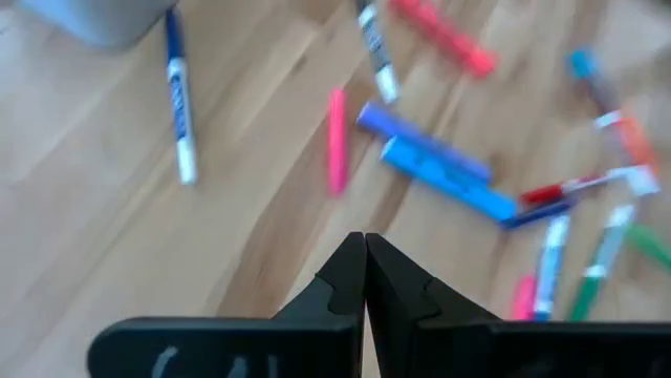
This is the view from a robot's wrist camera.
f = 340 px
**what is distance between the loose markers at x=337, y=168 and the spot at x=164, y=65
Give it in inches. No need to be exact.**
~6 in

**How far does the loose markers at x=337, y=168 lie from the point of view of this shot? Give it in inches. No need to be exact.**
Maybe 10 in.

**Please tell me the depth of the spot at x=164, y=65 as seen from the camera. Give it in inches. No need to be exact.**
Its depth is about 10 in.

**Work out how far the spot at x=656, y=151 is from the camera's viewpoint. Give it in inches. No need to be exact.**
The depth is 15 in.

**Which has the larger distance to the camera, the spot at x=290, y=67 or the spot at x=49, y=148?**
the spot at x=290, y=67

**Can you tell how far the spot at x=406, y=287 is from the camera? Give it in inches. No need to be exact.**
Looks like 3 in.

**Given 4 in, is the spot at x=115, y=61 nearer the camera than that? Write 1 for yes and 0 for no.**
0

